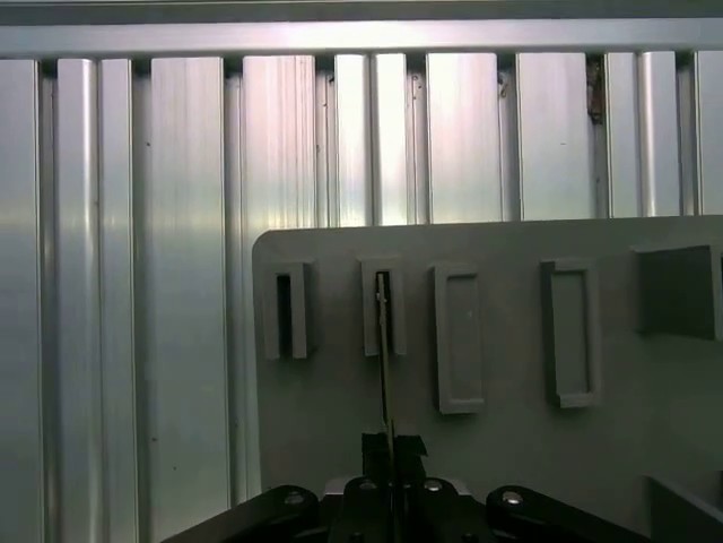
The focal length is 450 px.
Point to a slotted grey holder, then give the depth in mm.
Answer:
(369, 317), 175 mm

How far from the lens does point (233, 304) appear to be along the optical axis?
19.3 centimetres

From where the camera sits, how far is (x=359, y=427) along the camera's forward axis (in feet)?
0.601

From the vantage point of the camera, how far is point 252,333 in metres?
0.193

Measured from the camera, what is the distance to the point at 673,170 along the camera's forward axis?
0.196 m

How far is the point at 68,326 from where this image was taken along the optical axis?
0.626ft

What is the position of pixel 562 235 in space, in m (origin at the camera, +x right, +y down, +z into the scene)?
(0.085, -0.018, 0.186)

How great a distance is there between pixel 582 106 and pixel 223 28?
16.1 cm

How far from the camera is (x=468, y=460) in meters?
0.183

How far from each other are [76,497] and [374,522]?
161 mm

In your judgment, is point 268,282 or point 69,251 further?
point 69,251

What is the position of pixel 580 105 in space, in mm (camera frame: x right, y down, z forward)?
(97, -76, 195)

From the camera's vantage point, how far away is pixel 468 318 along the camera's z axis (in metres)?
0.177

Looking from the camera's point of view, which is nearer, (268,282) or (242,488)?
(268,282)

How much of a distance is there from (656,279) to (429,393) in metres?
0.101

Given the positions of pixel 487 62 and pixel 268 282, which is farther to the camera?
pixel 487 62

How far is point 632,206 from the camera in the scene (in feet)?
0.640

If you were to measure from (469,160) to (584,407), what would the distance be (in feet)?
0.377
